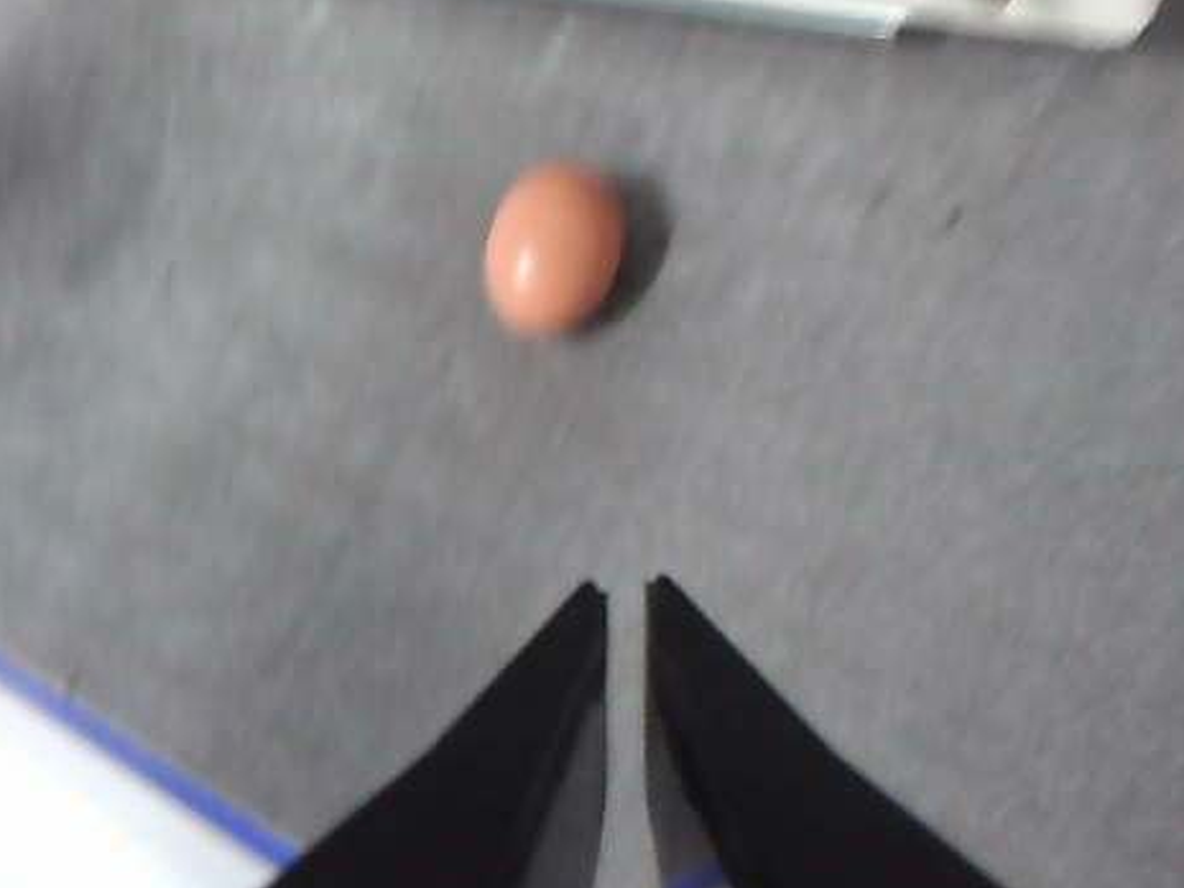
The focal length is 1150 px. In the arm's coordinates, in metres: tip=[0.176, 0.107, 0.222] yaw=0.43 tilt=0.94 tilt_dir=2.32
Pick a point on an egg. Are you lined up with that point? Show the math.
Egg: at (555, 251)
Going straight down, the gripper lands at: (936, 828)
Offset right in the picture ≈ -0.089 m
Offset up in the picture ≈ 0.164 m
Picture right, in the arm's axes = (cos(yaw), sin(yaw)) = (cos(0.43), sin(0.43)) = (0.909, 0.417)
Picture up, in the arm's axes = (-sin(yaw), cos(yaw)) = (-0.417, 0.909)
Move = offset right × picture right + offset up × picture up = -0.089 × (0.909, 0.417) + 0.164 × (-0.417, 0.909) = (-0.149, 0.112) m
Target = tip + move = (0.176, 0.107) + (-0.149, 0.112) = (0.027, 0.219) m
Distance to move = √((-0.149)² + 0.112²) = 0.186 m
Lined up (within 0.02 m)? 0.186 ≥ 0.02, so no
